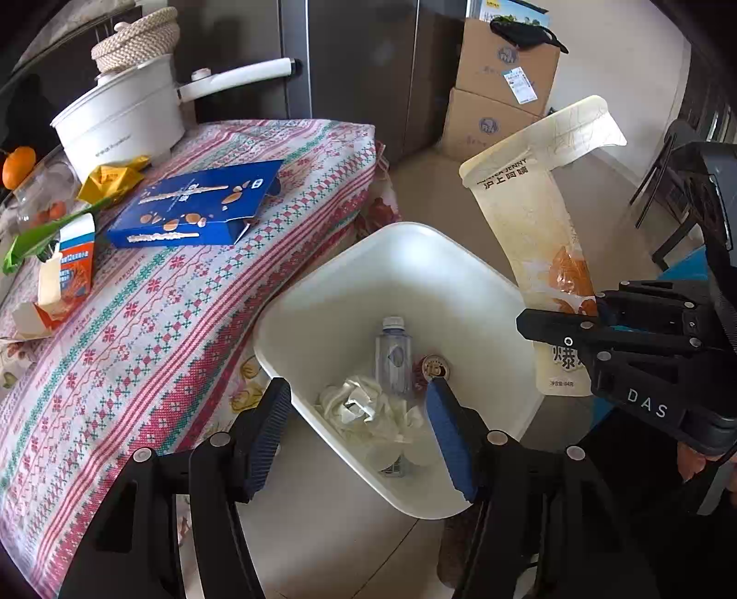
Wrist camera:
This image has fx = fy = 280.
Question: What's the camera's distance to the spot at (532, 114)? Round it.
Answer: 27 inches

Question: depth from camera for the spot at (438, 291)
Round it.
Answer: 13 inches

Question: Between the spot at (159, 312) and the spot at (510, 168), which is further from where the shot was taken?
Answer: The spot at (159, 312)

